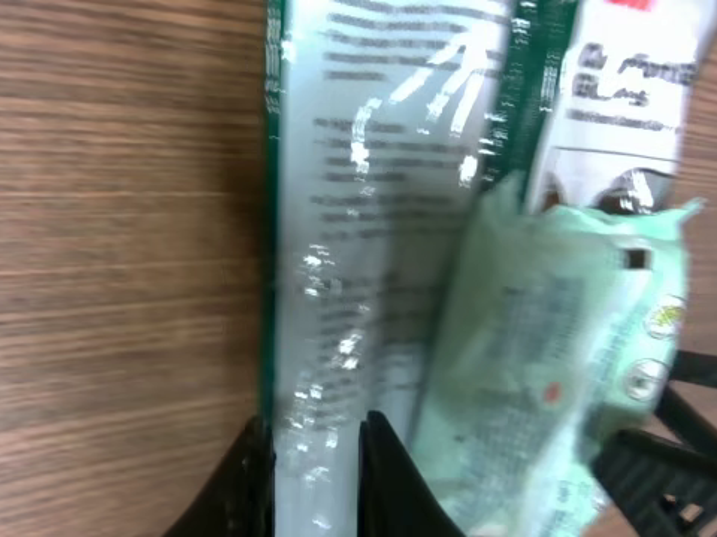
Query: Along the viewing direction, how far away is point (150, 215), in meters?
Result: 0.097 meters
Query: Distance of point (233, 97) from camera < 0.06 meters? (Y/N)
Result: N
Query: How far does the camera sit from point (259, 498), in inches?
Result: 3.3 inches
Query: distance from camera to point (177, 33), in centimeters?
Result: 9.0 centimeters
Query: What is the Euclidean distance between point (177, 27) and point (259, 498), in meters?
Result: 0.088 meters
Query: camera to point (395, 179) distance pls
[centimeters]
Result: 10.9 centimeters
